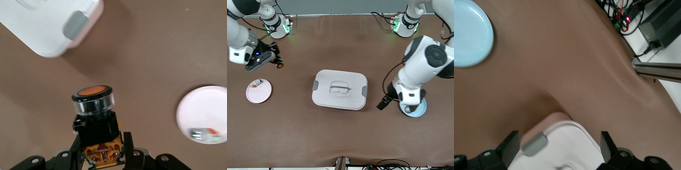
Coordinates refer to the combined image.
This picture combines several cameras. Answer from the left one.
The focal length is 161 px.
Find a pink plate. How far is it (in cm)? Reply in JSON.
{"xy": [219, 102], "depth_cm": 47.7}
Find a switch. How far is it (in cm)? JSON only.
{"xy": [94, 119], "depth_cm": 13.0}
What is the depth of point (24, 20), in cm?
39.2
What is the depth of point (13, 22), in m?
0.40
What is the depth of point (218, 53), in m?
0.46
